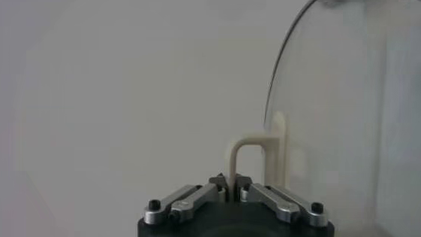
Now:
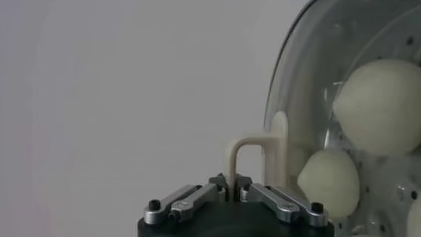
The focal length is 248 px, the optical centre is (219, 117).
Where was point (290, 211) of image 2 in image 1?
on the gripper
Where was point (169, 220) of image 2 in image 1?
on the gripper
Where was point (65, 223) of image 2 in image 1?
[119, 69]
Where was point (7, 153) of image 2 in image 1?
[66, 5]
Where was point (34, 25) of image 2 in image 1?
out of view
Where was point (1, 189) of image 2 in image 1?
[64, 41]
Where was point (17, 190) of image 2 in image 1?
[77, 41]
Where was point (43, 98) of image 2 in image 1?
out of view
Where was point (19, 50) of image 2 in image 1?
out of view
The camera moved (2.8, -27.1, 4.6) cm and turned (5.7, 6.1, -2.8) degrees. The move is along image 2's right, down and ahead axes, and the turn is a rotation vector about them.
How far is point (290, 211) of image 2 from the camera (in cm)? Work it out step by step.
Match in image 1: it moves with the camera, so can't triangulate
Depth by eye ≈ 14.7 cm
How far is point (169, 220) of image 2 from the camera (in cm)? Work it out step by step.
Match in image 1: it moves with the camera, so can't triangulate
Depth by eye ≈ 14.8 cm
